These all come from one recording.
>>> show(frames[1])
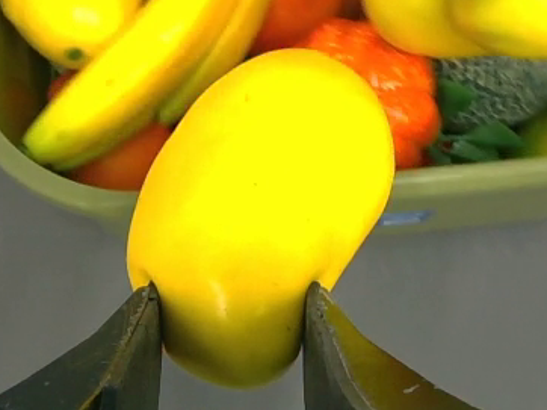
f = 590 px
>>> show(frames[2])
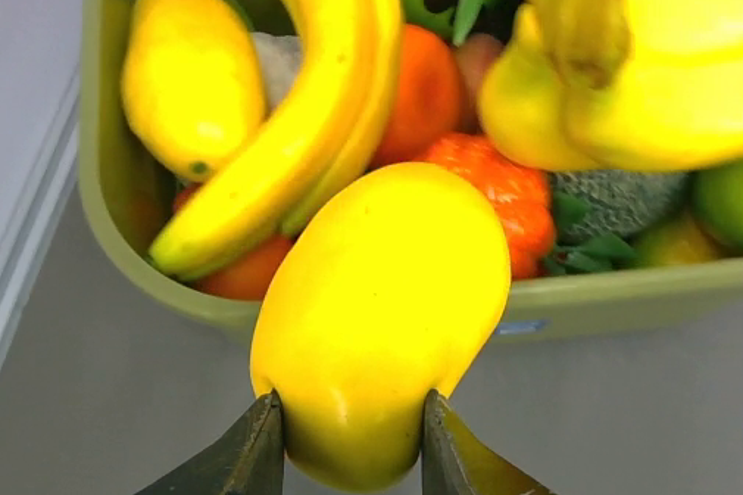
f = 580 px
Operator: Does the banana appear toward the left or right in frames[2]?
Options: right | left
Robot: left
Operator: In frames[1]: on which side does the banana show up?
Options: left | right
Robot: left
